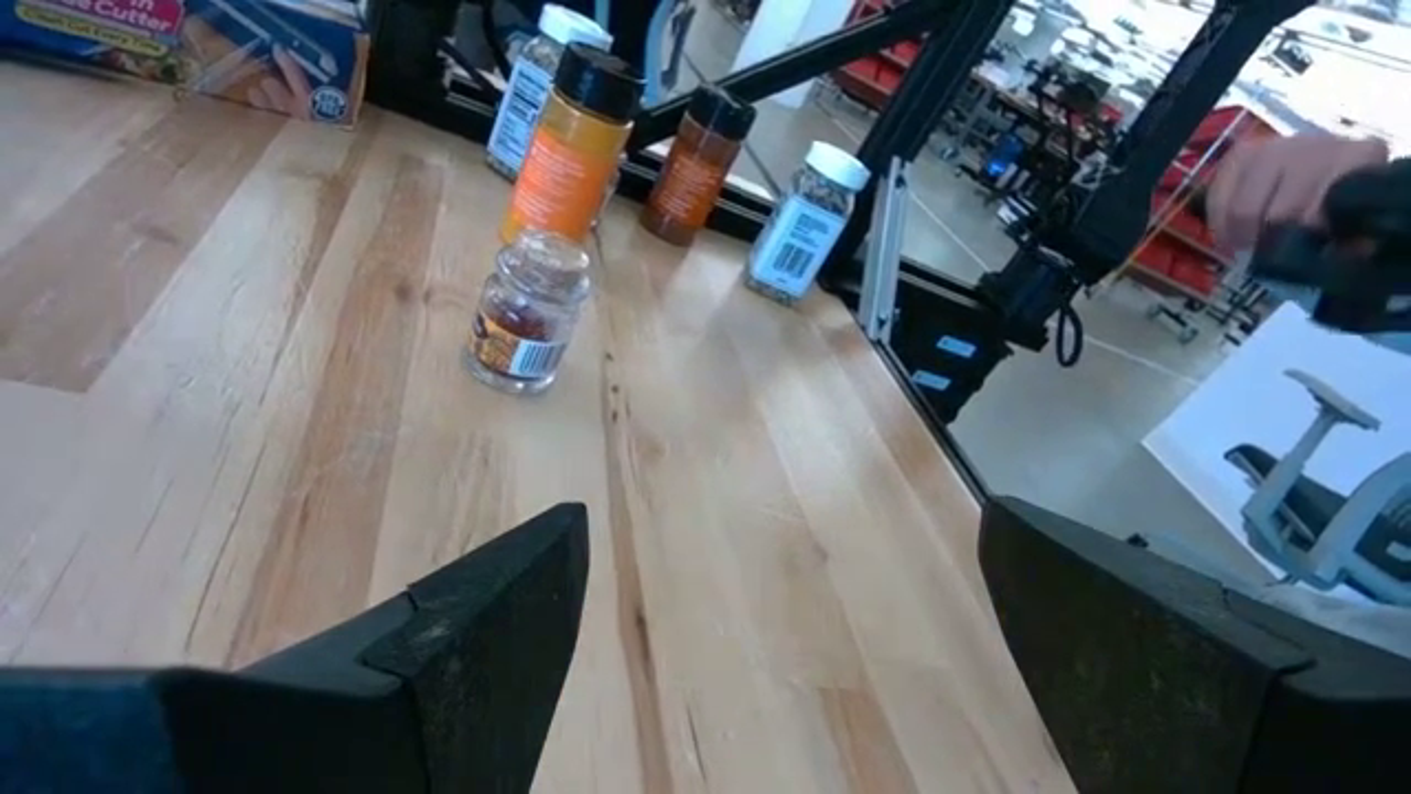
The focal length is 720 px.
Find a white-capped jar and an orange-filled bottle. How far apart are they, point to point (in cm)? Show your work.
White-capped jar: pixel (805, 223), depth ≈ 48.5 cm
Orange-filled bottle: pixel (589, 109), depth ≈ 36.2 cm
Offset in the image plane ≈ 12.9 cm
Depth offset = 48.5 - 36.2 = 12.3 cm
Total distance = √(offset in the image plane² + depth offset²) = √(12.9² + 12.3²) = 17.8 cm
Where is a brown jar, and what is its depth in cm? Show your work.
Position in the image: (717, 120)
Edges: (663, 236), (729, 94)
Apparent size = √((729 - 663)² + (236 - 94)²) = 157 px
Real size ≈ 10.5 cm
Distance from the camera = focal length · real size / apparent size = 720 · 10.5 / 157 = 48.2 cm
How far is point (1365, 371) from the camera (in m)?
2.250
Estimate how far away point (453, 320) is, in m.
0.325
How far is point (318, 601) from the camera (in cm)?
19.6
